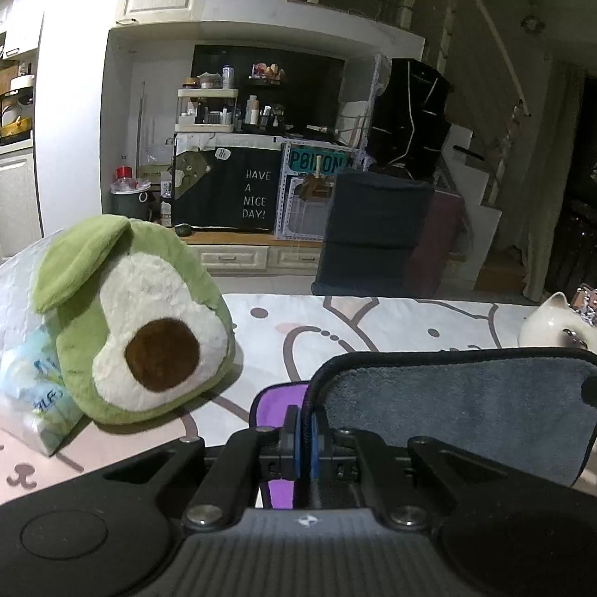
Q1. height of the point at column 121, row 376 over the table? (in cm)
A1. 6.7 cm

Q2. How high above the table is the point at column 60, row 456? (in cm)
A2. 0.0 cm

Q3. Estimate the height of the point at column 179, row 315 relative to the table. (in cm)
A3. 9.2 cm

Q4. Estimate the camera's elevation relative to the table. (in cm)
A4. 27.6 cm

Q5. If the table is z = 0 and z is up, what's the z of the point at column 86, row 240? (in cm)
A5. 16.0 cm

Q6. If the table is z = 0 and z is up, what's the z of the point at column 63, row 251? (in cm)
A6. 15.1 cm

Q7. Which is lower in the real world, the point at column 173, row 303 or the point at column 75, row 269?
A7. the point at column 173, row 303

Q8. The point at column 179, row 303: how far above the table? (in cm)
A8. 9.8 cm

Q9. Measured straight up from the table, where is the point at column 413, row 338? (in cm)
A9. 0.0 cm

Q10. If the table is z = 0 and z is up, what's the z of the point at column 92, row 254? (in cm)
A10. 15.4 cm

